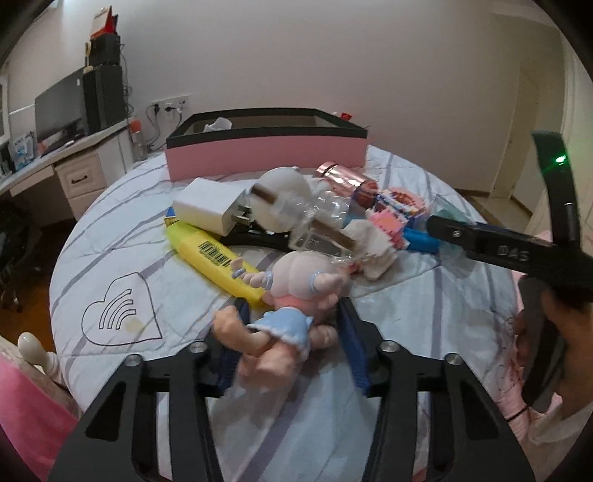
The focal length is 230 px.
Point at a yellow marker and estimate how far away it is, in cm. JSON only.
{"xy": [219, 260], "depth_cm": 14.5}
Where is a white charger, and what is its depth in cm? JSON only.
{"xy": [211, 206], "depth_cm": 15.8}
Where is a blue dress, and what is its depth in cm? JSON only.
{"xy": [285, 324], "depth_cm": 8.9}
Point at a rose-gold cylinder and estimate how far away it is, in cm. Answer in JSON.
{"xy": [345, 178], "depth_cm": 20.0}
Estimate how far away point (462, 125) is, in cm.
152.6
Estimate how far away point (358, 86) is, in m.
1.24
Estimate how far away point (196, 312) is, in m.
0.12
